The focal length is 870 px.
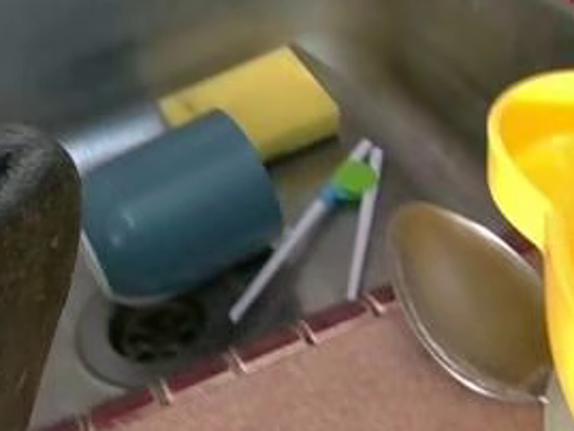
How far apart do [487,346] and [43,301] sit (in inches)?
5.53

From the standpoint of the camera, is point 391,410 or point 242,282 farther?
point 242,282

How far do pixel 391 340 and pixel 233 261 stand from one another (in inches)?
9.19

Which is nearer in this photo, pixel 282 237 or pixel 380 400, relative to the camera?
pixel 380 400

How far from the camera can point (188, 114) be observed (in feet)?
1.702

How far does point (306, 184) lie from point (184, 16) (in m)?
0.125

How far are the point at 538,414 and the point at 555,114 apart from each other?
6.9 centimetres

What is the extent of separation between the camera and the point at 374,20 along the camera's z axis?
51.1 cm

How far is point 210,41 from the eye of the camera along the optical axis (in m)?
0.526

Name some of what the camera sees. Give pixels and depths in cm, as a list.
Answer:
- spoon [470, 301]: 21.4 cm
- green-tipped toothbrush [321, 214]: 48.3 cm

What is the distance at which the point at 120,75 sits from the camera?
0.517 m

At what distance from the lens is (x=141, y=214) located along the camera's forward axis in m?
0.412

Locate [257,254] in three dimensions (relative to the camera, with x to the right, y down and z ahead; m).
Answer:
(-0.016, 0.020, 0.467)

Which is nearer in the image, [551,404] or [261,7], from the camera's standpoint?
[551,404]

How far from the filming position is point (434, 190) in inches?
19.15

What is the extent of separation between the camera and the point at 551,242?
6.26 inches

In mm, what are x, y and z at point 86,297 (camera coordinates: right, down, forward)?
(-106, 43, 464)

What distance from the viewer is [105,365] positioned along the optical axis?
432 millimetres
